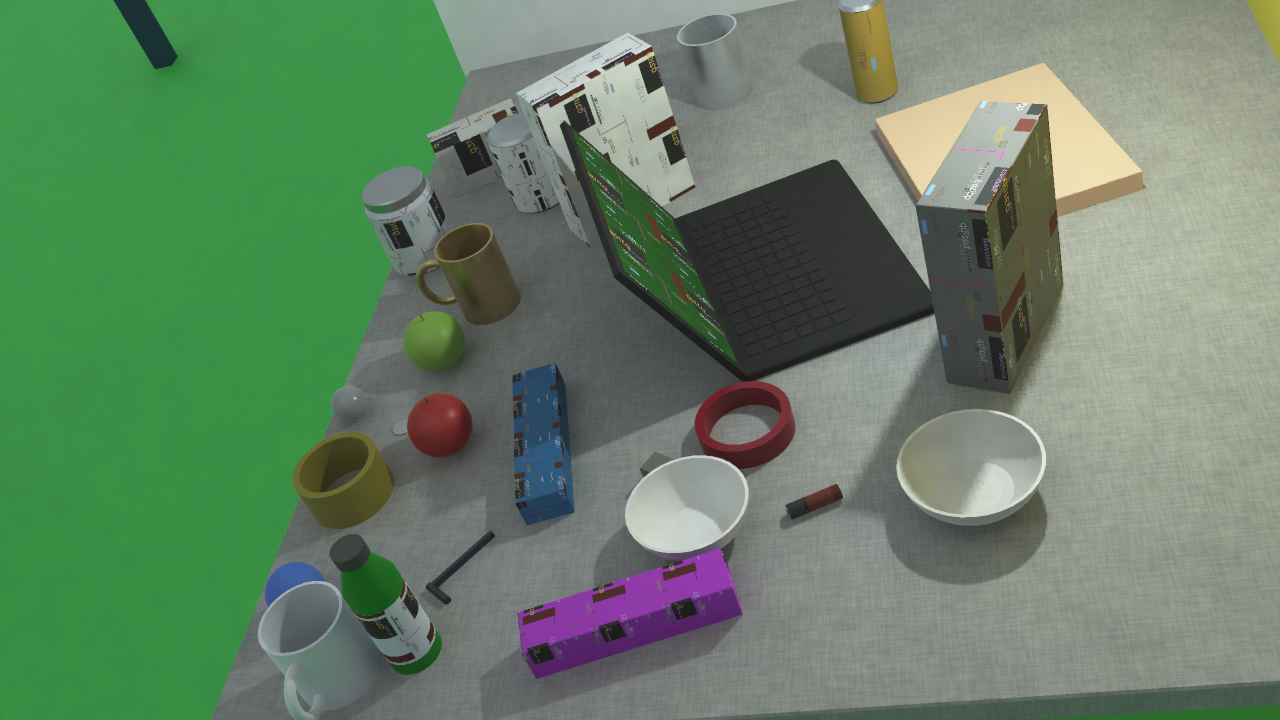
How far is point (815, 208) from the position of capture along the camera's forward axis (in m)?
1.440

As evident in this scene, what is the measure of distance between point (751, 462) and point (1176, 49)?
766mm

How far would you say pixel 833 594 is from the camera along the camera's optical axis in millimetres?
1053

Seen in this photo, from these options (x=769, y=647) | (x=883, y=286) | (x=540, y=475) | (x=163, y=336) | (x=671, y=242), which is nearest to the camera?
(x=769, y=647)

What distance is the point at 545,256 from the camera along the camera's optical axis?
1546 millimetres

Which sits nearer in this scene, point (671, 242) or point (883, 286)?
point (883, 286)

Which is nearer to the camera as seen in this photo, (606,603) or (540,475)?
(606,603)

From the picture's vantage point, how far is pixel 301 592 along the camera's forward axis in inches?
44.25

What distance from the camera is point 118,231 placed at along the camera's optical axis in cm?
359.3

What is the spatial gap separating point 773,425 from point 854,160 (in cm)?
43.7

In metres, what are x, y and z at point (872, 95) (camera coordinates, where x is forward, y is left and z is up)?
(1.577, -0.290, 0.330)

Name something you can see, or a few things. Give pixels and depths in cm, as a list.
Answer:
- box (541,445): 124.2 cm

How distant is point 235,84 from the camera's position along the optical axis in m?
4.142

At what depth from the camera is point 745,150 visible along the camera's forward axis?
1.594 meters

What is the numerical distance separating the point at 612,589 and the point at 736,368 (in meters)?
0.288

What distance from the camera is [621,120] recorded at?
1465 mm

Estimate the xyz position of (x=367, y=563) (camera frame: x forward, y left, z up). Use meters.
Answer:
(1.049, 0.226, -0.169)

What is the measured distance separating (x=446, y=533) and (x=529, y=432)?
0.128 metres
